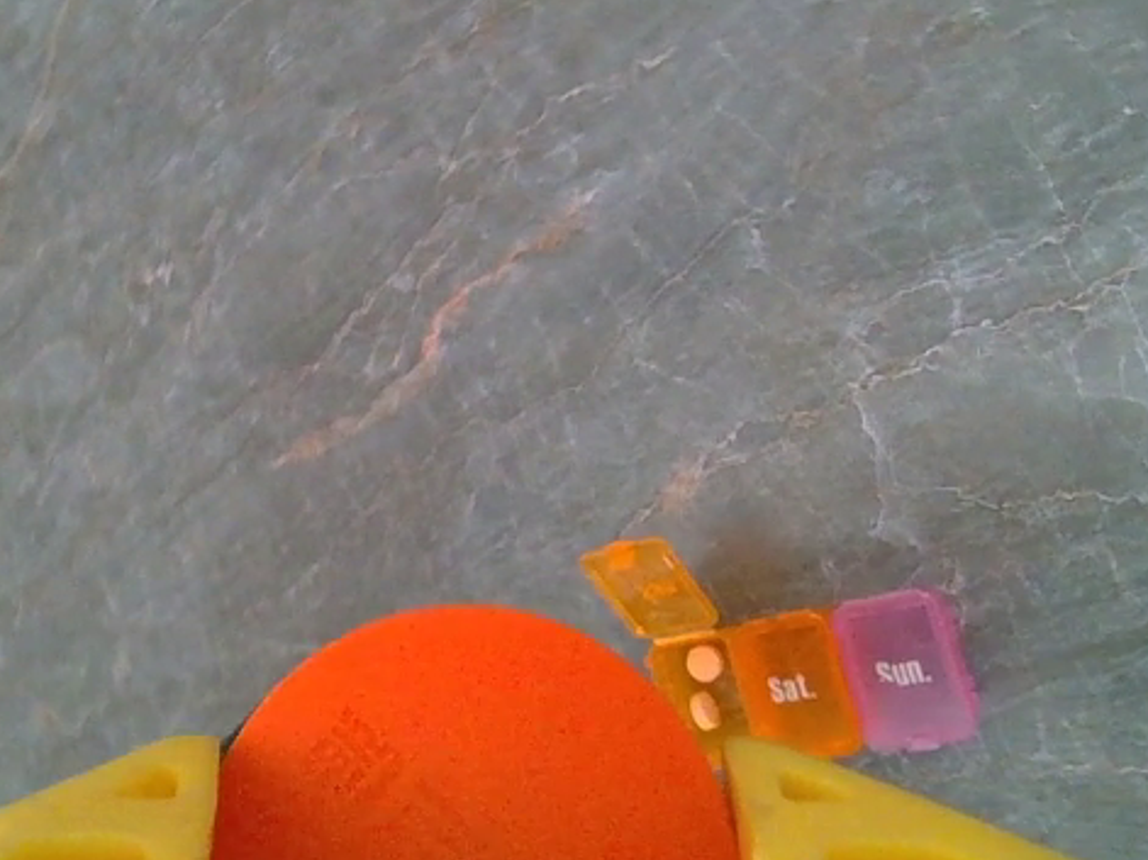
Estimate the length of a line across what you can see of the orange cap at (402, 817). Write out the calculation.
True size ≈ 4.0 cm
Endpoints: (218, 817), (729, 817)
Apparent size = 729 - 218 = 511 px
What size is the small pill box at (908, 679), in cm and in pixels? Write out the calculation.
True size ≈ 4.0 cm
Endpoints: (887, 595), (927, 748)
Apparent size = sqrt((927 - 887)^2 + (748 - 595)^2) = 158 px
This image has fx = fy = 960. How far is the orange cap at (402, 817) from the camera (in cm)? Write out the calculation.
Distance from the camera = focal length * true size / apparent size = 960 * 4.0 / 511 = 7.5 cm
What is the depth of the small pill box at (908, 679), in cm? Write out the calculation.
Distance from the camera = focal length * true size / apparent size = 960 * 4.0 / 158 = 24.3 cm
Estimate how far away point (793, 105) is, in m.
0.29
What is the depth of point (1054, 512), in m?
0.25
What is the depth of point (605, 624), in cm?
32.2
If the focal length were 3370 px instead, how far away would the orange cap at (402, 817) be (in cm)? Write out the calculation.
Distance from the camera = focal length * true size / apparent size = 3370 * 4.0 / 511 = 26.4 cm
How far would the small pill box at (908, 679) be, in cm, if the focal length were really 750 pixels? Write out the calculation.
Distance from the camera = focal length * true size / apparent size = 750 * 4.0 / 158 = 19.0 cm
